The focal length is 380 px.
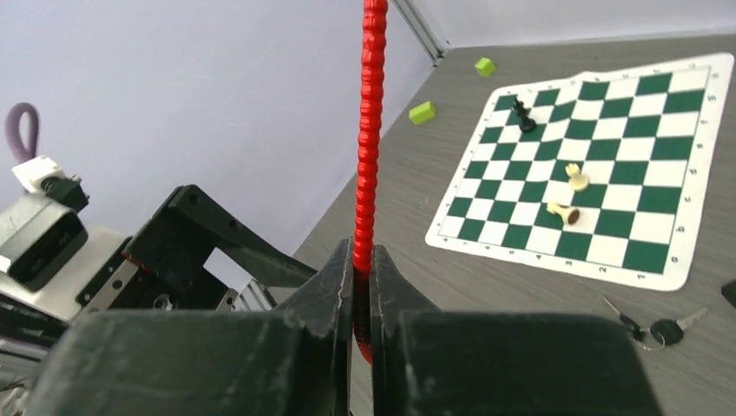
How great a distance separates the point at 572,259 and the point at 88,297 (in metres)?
0.473

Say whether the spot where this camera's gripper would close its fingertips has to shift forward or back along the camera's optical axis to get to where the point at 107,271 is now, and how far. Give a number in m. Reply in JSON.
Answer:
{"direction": "forward", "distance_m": 0.078}

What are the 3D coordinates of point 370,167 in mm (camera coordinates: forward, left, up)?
(103, 0, 11)

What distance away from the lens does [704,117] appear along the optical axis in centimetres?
44.6

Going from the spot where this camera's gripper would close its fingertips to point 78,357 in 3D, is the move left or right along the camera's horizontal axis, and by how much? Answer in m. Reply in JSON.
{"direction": "left", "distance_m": 0.022}

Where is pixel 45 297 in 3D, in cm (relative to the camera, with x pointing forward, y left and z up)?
(20.6, 18.0, -4.9)

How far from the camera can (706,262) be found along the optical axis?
1.217 ft

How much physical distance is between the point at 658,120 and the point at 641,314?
10.24 inches

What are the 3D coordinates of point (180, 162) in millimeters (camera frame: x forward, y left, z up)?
(727, 370, 91)

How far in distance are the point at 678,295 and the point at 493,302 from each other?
19.2 centimetres

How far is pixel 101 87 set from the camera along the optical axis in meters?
0.627

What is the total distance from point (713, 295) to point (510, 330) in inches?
17.91

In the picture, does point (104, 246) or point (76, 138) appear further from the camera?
point (76, 138)

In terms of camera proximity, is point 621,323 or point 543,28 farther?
point 543,28

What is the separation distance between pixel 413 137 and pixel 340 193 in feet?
0.673

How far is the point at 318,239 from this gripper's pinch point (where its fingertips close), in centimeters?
67.1

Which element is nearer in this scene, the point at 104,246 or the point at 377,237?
the point at 104,246

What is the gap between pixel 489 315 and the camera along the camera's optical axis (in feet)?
0.113

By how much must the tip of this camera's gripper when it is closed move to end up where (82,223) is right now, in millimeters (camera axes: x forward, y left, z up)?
(63, 162, 9)

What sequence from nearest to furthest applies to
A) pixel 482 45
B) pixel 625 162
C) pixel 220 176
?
pixel 625 162 < pixel 220 176 < pixel 482 45

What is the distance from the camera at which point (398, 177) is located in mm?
752

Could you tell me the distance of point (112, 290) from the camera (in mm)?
226

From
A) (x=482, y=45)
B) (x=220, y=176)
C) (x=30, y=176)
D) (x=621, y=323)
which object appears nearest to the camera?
(x=30, y=176)

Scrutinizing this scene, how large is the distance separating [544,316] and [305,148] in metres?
0.855

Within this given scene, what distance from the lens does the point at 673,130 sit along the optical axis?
459 mm

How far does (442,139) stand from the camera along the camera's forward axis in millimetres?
731

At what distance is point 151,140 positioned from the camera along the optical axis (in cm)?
69.0
